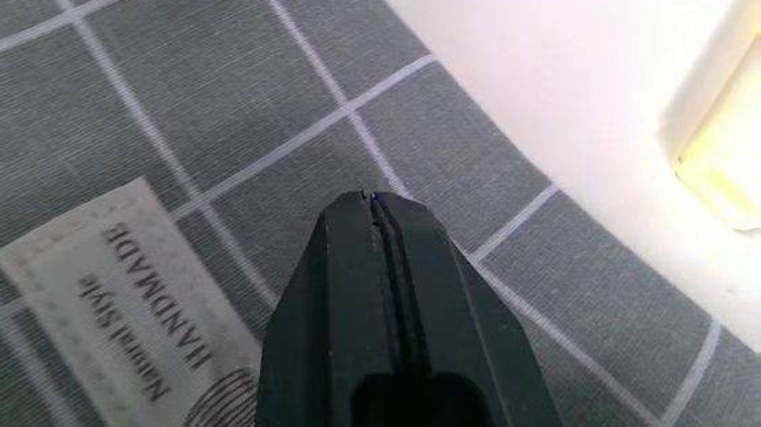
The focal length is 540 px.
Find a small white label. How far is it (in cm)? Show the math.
Location: (125, 329)
Opposite edges: (91, 398), (229, 304)
Size in the image = sqrt((229 - 91)**2 + (398 - 304)**2) = 167 px
Real size ~ 2.5 cm
Depth = focal length * real size / size in the image = 540 * 2.5 / 167 = 8.1 cm
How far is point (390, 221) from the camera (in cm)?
8.0
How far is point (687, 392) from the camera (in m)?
0.096
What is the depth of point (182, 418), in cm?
8.3
